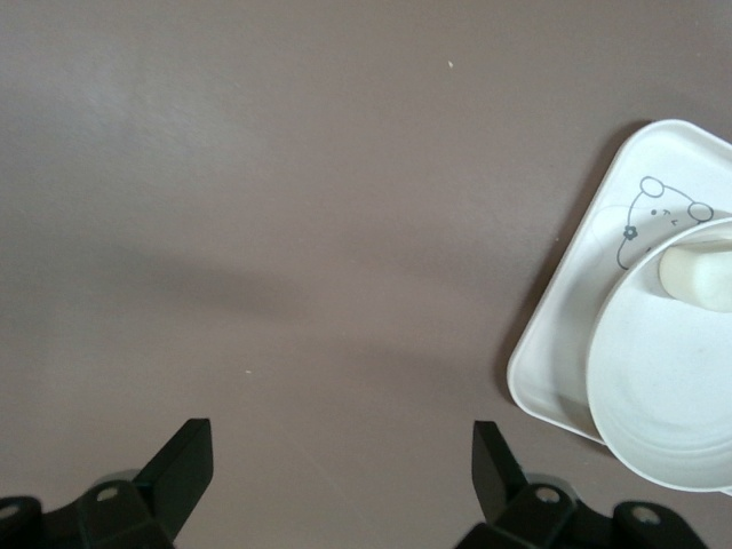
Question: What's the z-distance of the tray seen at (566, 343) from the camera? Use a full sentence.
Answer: Along the camera's viewing axis, the tray seen at (566, 343) is 31.6 cm out.

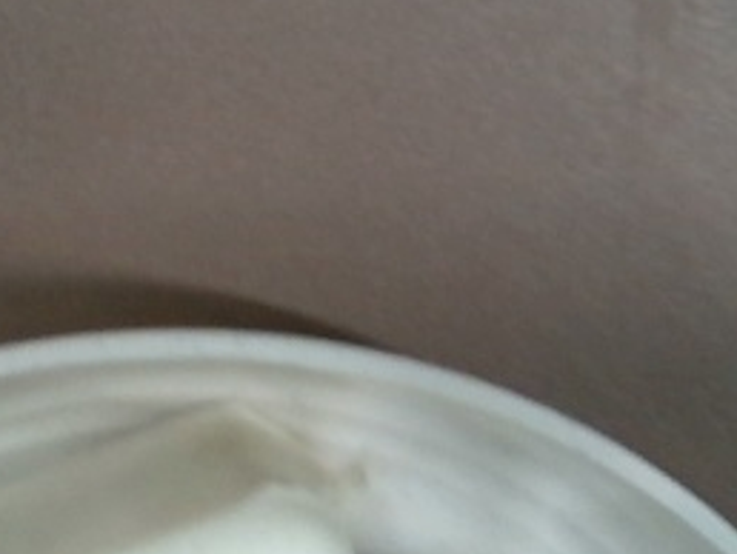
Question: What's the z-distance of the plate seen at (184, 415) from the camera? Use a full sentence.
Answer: Along the camera's viewing axis, the plate seen at (184, 415) is 14.5 cm out.

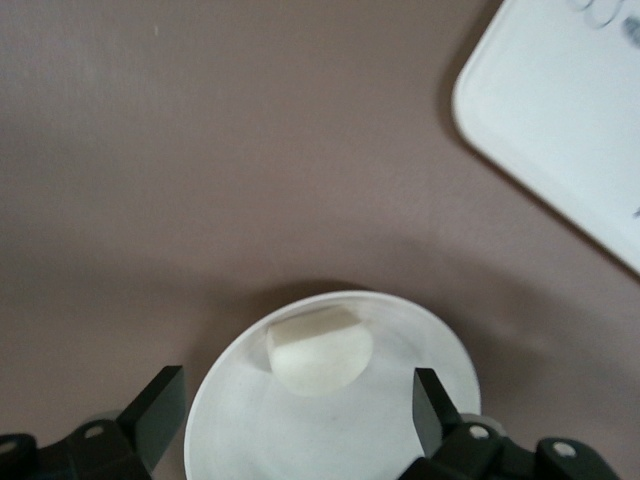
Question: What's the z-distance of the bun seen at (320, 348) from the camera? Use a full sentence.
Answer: Along the camera's viewing axis, the bun seen at (320, 348) is 25.7 cm out.

